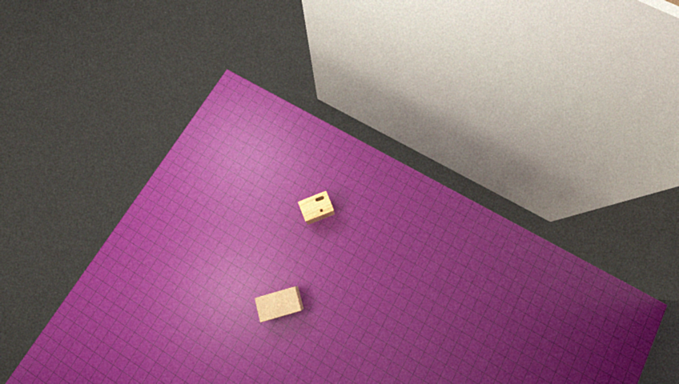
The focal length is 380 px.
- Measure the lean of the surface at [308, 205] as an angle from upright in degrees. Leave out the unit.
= 90
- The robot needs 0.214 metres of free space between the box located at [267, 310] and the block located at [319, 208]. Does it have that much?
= no
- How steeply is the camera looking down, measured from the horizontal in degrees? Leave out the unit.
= 77
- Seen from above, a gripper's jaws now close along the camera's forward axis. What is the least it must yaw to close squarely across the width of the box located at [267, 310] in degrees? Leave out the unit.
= 16
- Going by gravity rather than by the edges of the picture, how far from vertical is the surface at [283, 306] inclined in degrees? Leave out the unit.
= 90
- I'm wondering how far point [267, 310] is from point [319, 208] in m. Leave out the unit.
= 0.218
